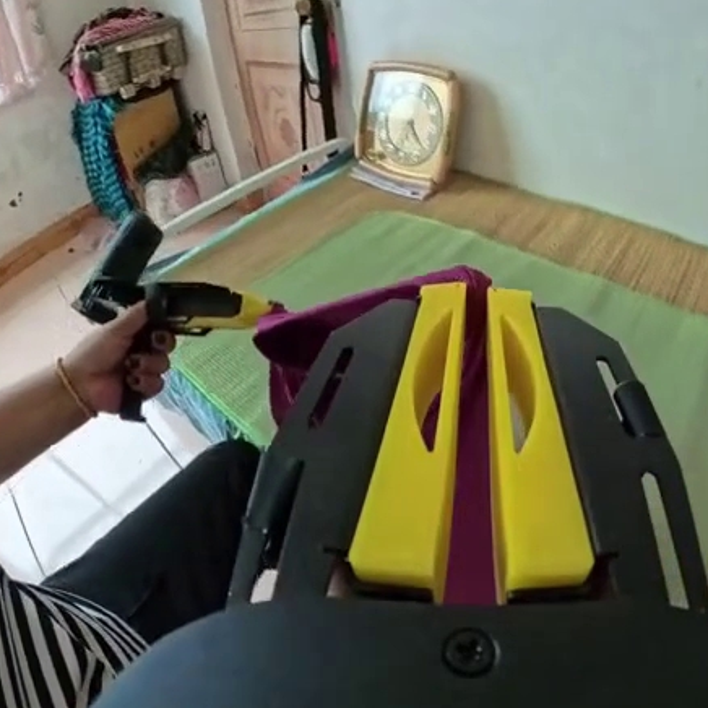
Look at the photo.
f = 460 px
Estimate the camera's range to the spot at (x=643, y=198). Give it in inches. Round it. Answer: 39 in
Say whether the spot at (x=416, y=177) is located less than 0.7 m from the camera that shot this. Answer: no
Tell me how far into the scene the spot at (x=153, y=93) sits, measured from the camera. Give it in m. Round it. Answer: 2.26 m
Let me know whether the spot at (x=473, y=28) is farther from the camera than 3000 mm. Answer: no
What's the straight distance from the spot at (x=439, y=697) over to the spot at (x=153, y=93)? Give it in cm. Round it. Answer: 290 cm
